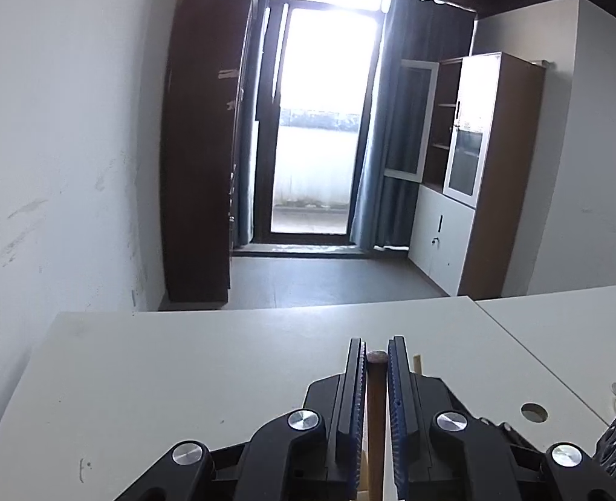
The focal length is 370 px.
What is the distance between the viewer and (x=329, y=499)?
0.215ft

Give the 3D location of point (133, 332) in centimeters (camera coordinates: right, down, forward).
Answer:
(-40.8, 18.1, 77.5)

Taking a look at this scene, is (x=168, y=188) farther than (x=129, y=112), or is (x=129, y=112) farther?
(x=168, y=188)

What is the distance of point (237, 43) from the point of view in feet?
5.85

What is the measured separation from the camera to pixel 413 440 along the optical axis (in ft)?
0.23

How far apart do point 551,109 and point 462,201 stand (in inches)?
34.67

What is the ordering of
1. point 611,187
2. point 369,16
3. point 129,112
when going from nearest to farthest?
point 129,112
point 611,187
point 369,16

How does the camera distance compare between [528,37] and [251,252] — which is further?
[251,252]

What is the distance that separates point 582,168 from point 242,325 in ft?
7.36

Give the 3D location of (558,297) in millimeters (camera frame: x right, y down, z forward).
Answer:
(858, 164, 1063)

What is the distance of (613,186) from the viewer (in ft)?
6.26

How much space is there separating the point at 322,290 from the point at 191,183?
3.748 feet

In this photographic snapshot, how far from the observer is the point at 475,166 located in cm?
213.1

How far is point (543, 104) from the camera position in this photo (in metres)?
1.91

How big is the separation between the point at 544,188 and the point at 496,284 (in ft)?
2.54

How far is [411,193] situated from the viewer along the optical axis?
9.763 feet

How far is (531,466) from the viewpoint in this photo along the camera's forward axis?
2.42 inches
